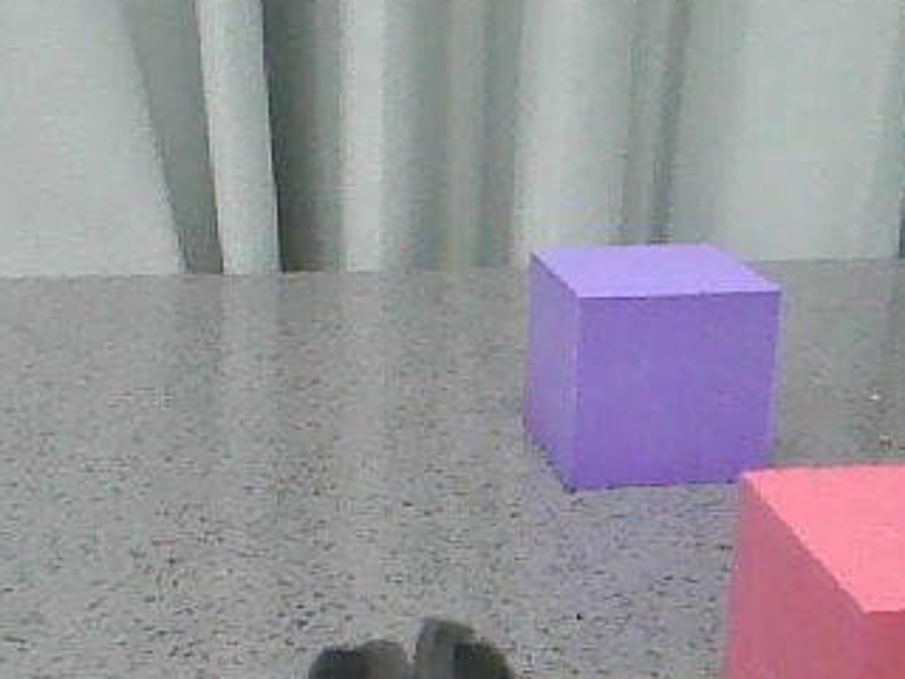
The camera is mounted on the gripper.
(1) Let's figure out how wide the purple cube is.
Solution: 76 millimetres
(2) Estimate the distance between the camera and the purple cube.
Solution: 403 millimetres
